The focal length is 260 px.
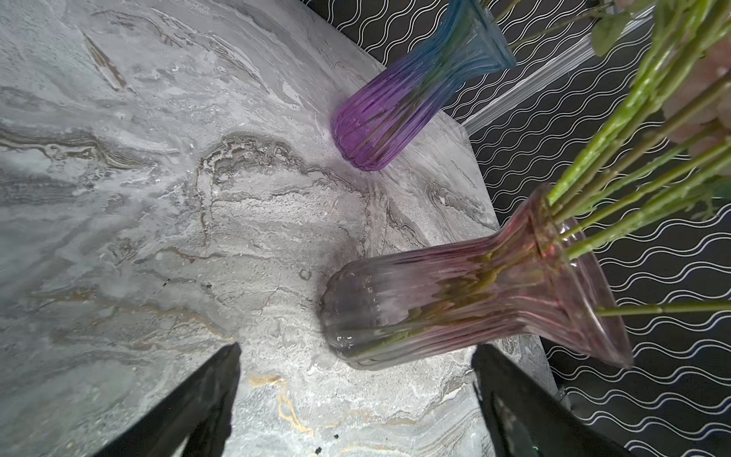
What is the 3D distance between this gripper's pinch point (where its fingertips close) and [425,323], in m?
0.10

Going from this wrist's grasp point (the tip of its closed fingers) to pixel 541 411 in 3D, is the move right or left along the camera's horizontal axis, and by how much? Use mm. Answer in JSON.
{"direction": "right", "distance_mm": 46}

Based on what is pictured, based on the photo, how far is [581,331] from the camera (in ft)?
0.39

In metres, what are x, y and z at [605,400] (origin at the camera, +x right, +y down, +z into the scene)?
(0.516, 0.363, 0.535)

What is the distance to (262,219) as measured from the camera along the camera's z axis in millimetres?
258

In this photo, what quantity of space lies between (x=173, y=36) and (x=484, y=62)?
323 millimetres

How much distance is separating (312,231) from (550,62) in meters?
0.83

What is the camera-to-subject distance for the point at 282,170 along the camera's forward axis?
11.65 inches

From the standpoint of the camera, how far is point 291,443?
203 millimetres

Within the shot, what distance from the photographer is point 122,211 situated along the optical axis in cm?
18.8

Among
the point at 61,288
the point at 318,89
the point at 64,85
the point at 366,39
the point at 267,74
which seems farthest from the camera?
the point at 366,39

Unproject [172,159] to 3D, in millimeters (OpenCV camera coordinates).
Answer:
(-165, -47, 224)

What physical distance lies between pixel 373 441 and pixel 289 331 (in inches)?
5.18

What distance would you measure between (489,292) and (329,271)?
176 mm

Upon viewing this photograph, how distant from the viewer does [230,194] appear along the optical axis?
24.6 cm

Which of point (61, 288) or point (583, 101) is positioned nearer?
point (61, 288)

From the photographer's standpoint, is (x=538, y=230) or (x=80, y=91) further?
(x=80, y=91)

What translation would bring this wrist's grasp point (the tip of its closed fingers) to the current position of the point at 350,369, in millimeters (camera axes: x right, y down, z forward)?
(-10, 97, 166)

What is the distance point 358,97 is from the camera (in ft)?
1.15

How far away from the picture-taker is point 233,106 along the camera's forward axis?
0.28 m

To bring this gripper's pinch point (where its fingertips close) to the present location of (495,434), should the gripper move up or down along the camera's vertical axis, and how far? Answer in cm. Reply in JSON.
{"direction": "down", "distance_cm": 1.8}

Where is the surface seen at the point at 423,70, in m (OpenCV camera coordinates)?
(0.072, -0.157, 0.293)

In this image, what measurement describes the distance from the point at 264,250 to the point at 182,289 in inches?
2.81

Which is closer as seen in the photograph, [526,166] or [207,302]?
[207,302]

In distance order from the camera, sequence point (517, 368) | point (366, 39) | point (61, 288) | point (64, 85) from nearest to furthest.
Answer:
point (517, 368) → point (61, 288) → point (64, 85) → point (366, 39)

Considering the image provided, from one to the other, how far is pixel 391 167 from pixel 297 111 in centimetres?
18.4

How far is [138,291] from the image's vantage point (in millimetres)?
178
